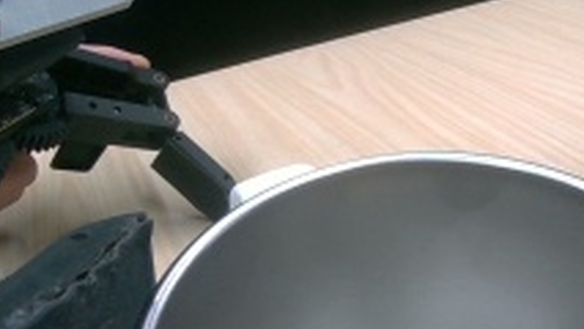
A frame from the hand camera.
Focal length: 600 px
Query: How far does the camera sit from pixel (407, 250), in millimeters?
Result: 113 millimeters.
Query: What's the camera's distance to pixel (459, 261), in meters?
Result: 0.111 meters.
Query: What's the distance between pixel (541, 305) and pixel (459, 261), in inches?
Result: 0.7 inches.
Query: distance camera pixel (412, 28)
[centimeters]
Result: 47.2 centimeters.
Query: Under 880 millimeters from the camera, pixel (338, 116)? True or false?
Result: True.
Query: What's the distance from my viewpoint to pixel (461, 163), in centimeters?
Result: 10.4 centimeters.
